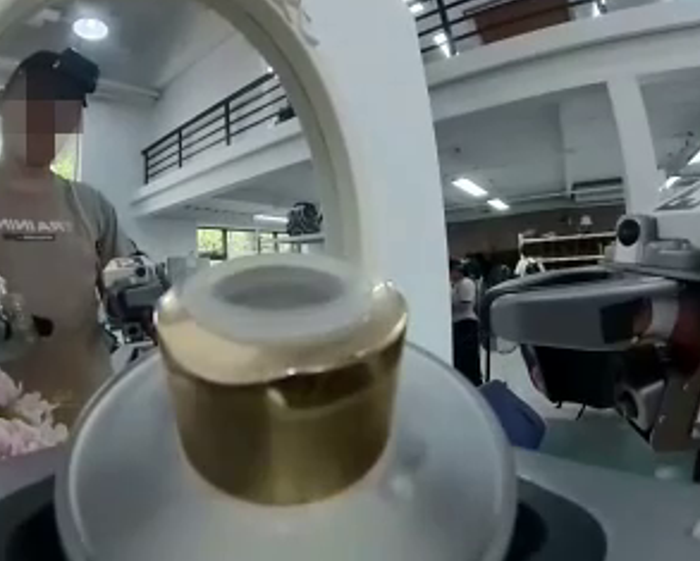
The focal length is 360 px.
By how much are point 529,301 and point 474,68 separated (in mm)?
2841

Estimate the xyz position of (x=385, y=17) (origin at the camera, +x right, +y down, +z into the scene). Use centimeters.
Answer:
(10.8, -62.6, 76.3)

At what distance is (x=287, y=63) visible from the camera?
419 mm

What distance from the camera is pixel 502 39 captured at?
2.433 m

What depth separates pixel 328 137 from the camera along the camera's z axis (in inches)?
18.62

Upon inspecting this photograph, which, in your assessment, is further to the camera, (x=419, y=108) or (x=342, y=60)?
(x=419, y=108)

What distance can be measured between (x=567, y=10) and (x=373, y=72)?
2735mm

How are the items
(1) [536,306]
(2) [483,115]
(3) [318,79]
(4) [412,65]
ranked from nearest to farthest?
(1) [536,306] < (3) [318,79] < (4) [412,65] < (2) [483,115]

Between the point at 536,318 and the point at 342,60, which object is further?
the point at 342,60

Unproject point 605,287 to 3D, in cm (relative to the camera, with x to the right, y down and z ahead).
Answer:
(13.4, 0.5, 17.8)

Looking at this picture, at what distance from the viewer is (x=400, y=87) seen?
0.764m

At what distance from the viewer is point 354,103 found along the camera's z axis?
1.695ft

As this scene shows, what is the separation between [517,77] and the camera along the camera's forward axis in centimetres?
230.9

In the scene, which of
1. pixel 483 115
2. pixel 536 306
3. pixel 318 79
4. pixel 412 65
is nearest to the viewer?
pixel 536 306

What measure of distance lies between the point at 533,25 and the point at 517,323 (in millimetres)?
3158

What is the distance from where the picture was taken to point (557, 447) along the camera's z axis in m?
2.132

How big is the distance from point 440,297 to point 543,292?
0.770 metres

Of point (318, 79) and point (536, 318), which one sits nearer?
point (536, 318)

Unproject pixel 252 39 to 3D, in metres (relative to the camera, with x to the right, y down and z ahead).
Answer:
(-0.113, -0.307, 0.392)

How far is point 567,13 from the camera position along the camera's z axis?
2.173 meters

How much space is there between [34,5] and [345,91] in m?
0.394

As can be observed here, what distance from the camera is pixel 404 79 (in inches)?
32.46

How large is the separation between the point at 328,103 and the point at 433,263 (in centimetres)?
53.7
